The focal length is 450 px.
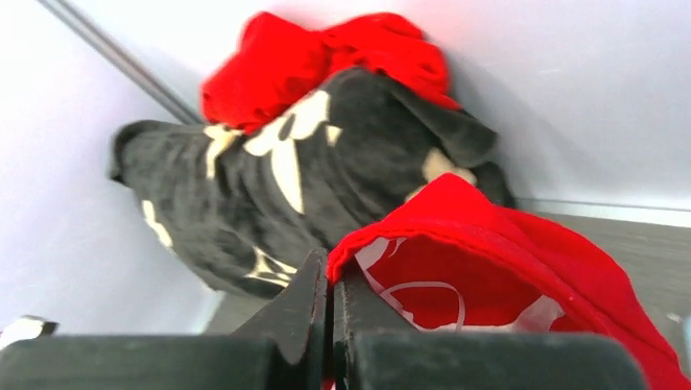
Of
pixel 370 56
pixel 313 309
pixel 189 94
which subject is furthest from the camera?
pixel 189 94

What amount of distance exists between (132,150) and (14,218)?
0.21 m

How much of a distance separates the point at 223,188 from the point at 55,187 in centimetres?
36.5

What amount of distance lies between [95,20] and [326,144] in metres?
0.56

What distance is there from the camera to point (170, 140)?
0.74m

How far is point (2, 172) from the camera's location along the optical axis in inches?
27.32

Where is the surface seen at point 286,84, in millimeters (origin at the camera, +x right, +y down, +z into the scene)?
(-67, -125, 514)

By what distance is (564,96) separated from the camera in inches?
17.96

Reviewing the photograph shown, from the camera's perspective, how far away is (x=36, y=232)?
28.75 inches

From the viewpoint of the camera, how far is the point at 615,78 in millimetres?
413

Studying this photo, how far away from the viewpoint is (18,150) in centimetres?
70.7

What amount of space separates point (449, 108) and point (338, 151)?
120 millimetres

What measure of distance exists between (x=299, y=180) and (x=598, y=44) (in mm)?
309

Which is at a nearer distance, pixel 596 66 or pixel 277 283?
pixel 596 66

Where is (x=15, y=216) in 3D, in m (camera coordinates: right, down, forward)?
(-0.530, 0.034, 0.709)

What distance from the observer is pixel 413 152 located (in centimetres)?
46.8

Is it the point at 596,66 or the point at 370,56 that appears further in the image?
the point at 370,56

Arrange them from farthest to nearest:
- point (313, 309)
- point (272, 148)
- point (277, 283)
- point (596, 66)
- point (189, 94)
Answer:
point (189, 94), point (277, 283), point (272, 148), point (596, 66), point (313, 309)

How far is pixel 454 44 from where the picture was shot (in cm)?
46.6

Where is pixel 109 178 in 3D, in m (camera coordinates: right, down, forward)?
(-0.427, -0.029, 0.806)

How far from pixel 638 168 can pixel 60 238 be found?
853 mm

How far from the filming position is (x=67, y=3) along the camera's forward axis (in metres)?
0.74

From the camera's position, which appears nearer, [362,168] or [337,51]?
[362,168]
